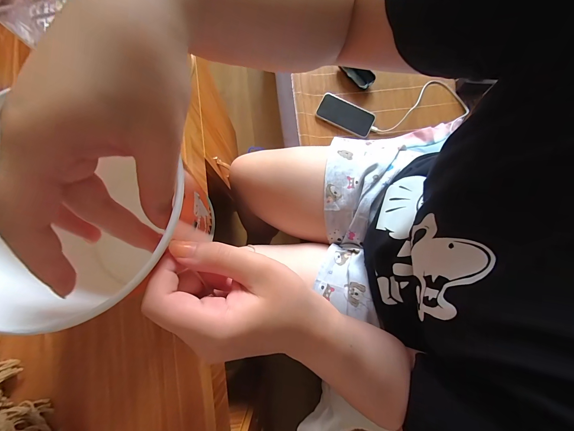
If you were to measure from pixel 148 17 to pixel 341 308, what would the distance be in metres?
0.433

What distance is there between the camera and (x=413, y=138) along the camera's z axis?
633mm

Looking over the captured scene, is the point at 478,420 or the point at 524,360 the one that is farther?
the point at 478,420

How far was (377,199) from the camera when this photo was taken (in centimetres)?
49.3

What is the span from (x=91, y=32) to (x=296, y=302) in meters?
0.182

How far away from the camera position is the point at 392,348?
0.300 metres

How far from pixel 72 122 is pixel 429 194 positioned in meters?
0.331

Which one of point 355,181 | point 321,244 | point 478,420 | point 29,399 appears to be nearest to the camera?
point 478,420

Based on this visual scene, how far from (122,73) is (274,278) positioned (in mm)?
139

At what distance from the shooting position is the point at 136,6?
113 mm

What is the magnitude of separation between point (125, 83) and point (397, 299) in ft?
1.326

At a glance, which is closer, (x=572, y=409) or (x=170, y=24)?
(x=170, y=24)

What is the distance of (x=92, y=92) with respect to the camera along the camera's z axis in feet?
0.361

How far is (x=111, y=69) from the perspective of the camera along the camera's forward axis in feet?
0.366

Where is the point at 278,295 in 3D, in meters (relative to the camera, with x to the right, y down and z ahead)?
(-0.006, 0.054, 0.181)

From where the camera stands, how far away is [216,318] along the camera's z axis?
0.517 ft

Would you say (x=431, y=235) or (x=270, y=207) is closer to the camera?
(x=431, y=235)

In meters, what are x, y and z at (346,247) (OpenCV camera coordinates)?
(0.117, 0.063, 0.519)

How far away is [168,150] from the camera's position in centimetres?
13.9

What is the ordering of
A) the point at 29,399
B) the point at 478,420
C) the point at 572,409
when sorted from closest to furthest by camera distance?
the point at 572,409
the point at 478,420
the point at 29,399

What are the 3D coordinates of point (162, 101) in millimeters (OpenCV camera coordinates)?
(-59, -54, 126)

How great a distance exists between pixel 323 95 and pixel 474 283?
0.604 metres

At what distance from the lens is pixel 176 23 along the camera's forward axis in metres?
0.126
